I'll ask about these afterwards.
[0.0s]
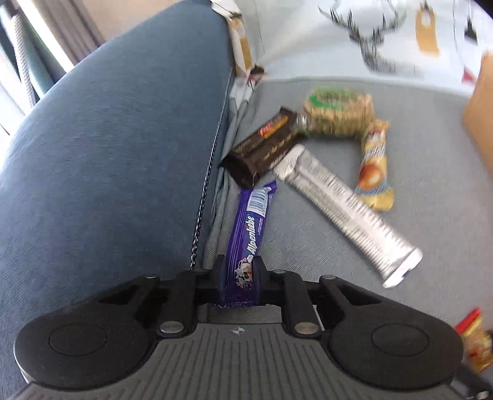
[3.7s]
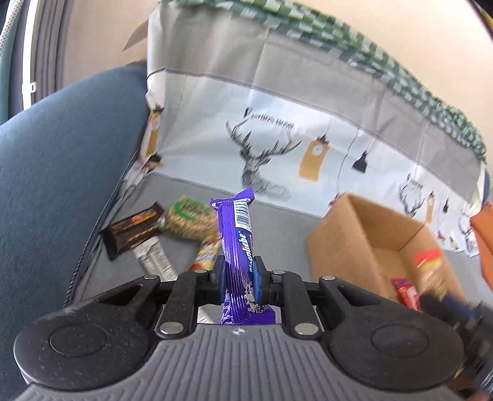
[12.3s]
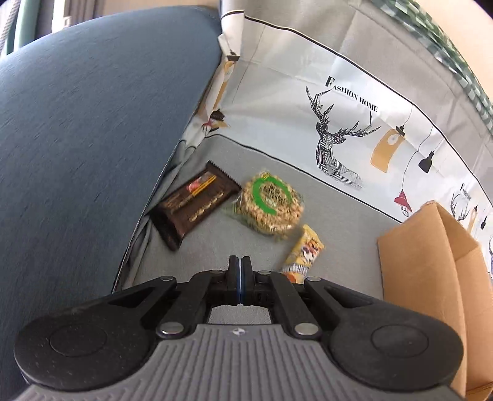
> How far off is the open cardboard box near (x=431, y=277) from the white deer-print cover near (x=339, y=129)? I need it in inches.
13.4
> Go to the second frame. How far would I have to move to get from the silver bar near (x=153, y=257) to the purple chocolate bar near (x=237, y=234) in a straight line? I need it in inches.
7.8
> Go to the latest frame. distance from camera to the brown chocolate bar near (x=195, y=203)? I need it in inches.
9.8
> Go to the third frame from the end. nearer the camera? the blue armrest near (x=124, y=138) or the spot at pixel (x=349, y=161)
blue armrest near (x=124, y=138)
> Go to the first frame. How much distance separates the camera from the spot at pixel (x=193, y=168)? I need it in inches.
7.0
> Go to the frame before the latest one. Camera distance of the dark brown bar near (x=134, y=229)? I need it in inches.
12.2
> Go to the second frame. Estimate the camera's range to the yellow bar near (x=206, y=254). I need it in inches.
12.4
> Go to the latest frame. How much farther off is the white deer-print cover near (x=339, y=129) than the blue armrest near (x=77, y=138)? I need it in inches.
13.8
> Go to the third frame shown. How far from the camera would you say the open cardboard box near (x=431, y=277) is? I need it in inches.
8.5
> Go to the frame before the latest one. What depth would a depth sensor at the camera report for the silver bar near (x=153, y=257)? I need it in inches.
11.8
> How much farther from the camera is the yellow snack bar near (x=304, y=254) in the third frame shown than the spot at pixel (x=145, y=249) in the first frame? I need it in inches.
5.4
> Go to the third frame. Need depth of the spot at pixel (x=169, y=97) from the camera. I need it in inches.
6.9
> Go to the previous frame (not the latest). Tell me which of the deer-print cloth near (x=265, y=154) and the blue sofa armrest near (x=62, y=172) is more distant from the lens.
deer-print cloth
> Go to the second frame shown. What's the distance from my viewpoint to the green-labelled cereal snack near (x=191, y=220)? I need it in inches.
13.0
